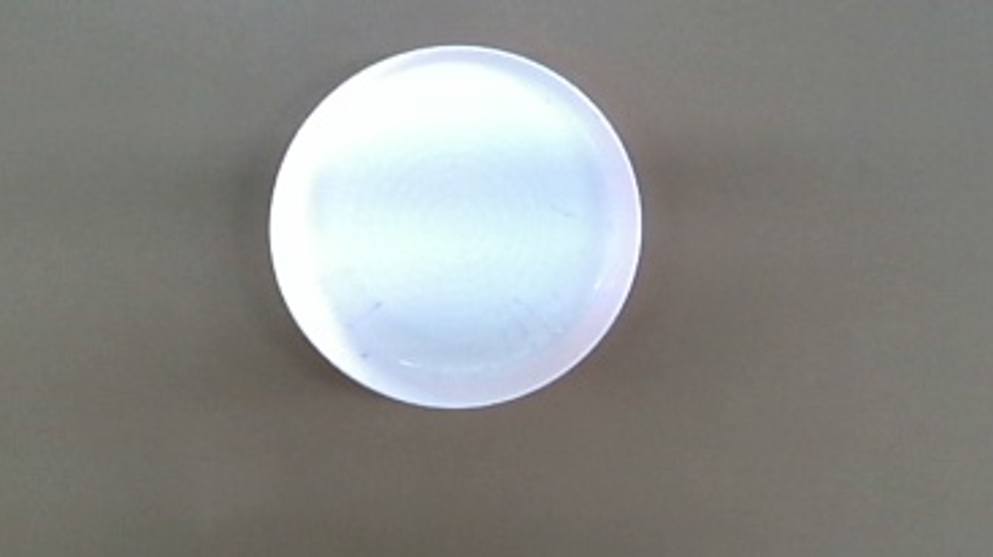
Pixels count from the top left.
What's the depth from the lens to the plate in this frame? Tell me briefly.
Close to 535 millimeters.
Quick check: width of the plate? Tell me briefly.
It's about 185 millimeters across.
